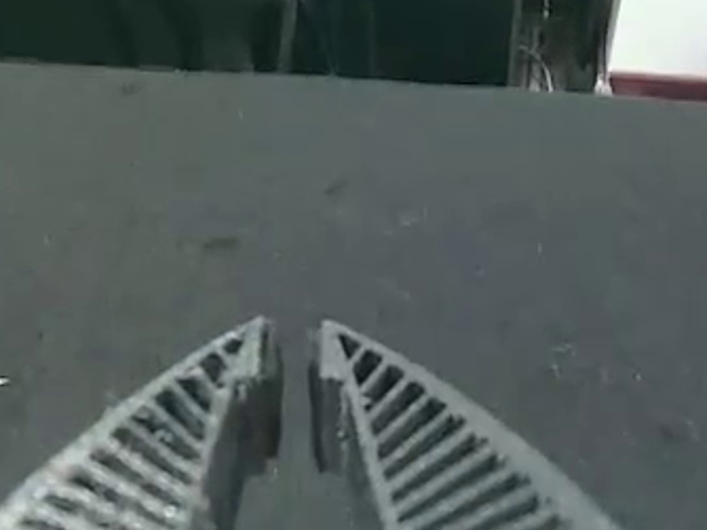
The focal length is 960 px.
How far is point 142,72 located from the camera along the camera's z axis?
433 mm

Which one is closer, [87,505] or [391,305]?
[87,505]

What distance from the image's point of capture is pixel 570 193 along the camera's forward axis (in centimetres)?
35.4

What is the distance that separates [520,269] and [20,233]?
0.599 feet

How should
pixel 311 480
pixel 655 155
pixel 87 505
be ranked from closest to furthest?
pixel 87 505 → pixel 311 480 → pixel 655 155

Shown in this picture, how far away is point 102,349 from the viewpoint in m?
0.309

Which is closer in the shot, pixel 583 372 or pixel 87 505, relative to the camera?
pixel 87 505

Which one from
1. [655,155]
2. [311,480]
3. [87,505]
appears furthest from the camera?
[655,155]

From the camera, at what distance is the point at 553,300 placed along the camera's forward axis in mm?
315

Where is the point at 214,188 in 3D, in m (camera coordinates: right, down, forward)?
(-0.054, -0.029, 0.367)

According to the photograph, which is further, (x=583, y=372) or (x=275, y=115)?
(x=275, y=115)

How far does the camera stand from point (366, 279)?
12.87 inches

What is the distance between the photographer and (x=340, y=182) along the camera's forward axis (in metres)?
0.366

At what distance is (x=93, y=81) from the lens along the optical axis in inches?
16.88

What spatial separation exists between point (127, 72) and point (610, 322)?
24.9cm

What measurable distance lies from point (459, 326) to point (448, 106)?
126 millimetres

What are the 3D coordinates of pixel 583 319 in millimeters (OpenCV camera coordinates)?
(74, 17, 308)

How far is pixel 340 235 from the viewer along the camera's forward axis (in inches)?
13.53

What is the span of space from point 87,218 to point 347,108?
11.8 centimetres

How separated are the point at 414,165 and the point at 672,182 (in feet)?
0.319

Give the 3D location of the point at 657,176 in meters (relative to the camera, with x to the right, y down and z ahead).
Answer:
(0.115, -0.034, 0.359)

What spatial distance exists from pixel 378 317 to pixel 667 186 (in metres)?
0.126

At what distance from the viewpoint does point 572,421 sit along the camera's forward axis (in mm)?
281
